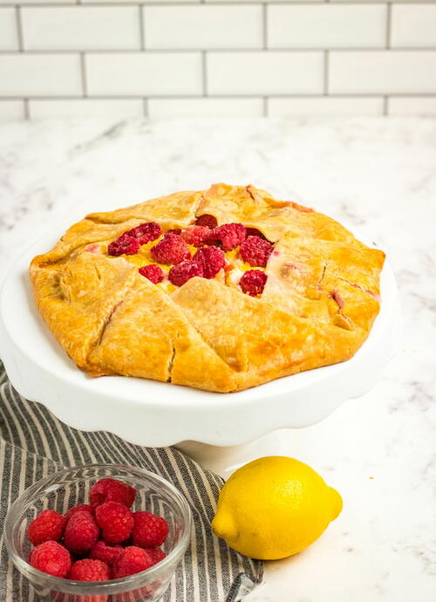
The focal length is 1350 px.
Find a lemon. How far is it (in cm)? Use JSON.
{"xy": [275, 508], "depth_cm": 85.1}
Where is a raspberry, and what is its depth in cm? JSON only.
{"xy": [81, 532], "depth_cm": 83.5}
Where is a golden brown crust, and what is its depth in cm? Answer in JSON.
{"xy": [210, 310], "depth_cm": 89.8}
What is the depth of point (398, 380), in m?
1.064
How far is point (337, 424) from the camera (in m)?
1.008
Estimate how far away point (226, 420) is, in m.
0.857
